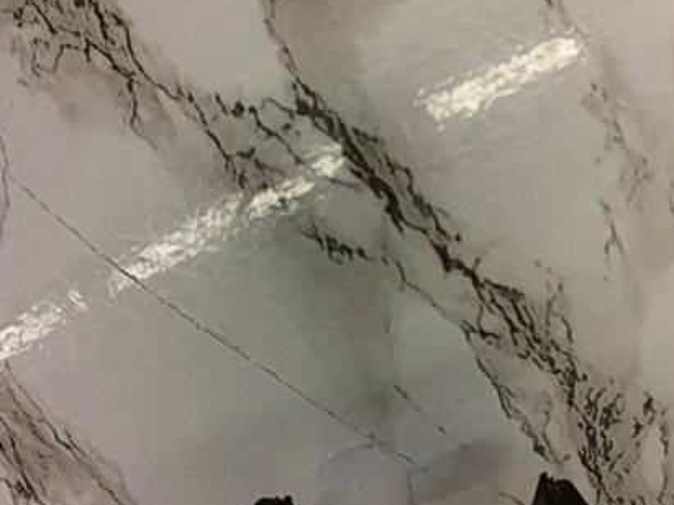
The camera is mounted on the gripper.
- sensor-to-spot at (x=673, y=487) distance: 11 cm
- sensor-to-spot at (x=18, y=254) distance: 12 cm
- sensor-to-spot at (x=517, y=64) distance: 10 cm
- sensor-to-spot at (x=627, y=102) distance: 10 cm
